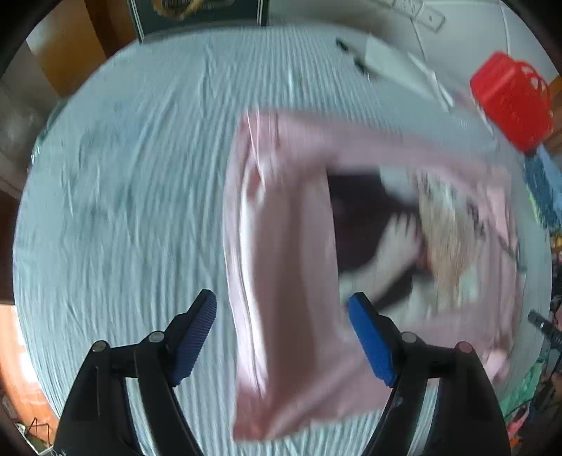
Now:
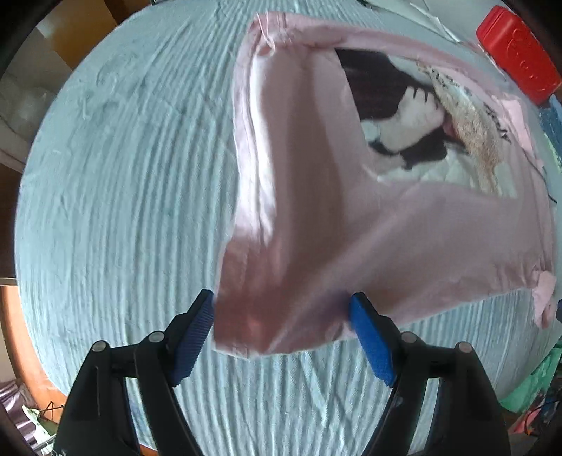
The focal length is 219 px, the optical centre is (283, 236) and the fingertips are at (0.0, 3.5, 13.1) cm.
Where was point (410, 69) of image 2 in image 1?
[399, 186]
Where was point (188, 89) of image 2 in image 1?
[178, 226]
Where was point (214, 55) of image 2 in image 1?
[201, 172]
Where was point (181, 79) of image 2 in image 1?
[169, 207]
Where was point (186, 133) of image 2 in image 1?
[186, 291]
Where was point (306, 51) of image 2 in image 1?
[296, 179]
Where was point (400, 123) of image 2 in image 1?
[375, 269]
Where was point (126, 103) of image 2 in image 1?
[115, 219]
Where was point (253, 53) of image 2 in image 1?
[243, 182]
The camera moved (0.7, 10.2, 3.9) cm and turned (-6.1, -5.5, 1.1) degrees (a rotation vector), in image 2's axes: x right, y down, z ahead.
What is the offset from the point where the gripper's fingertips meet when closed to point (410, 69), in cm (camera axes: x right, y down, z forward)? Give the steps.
Match in image 1: (399, 186)
Lens distortion: too large to triangulate
Depth by eye ≈ 15.1 cm
Right of the camera ≈ 13.6 cm
Down from the camera ≈ -17.8 cm
Offset = (right, down, depth) - fingertips = (13.6, -17.8, 15.1) - (0.0, 3.5, 13.1) = (13.6, -21.3, 2.0) cm
Between the fingers? no
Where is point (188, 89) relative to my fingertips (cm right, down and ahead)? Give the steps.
Match in image 1: (178, 226)
Lens distortion: too large to triangulate
Depth by eye ≈ 14.6 cm
Right of the camera ≈ -8.4 cm
Down from the camera ≈ -12.8 cm
Offset = (right, down, depth) - fingertips = (-8.4, -12.8, 14.6) - (0.0, 3.5, 13.1) = (-8.4, -16.3, 1.5) cm
Between the fingers? no
